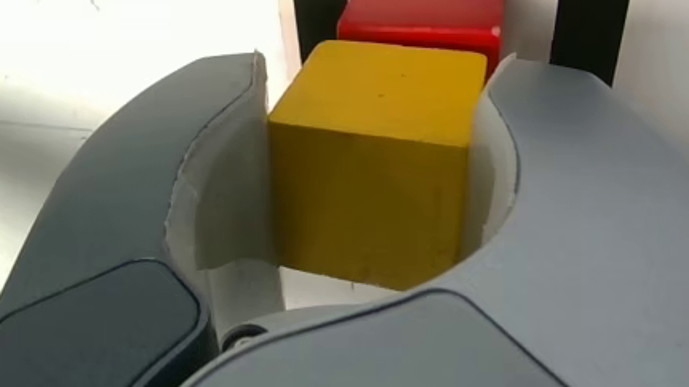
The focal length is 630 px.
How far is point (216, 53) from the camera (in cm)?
22.6
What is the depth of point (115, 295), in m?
0.071
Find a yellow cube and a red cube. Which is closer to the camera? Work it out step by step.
Yellow cube: pixel (342, 205), depth ≈ 11.7 cm
Red cube: pixel (450, 8), depth ≈ 15.8 cm
Depths: 11.7 < 15.8
Answer: yellow cube
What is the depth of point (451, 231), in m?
0.112
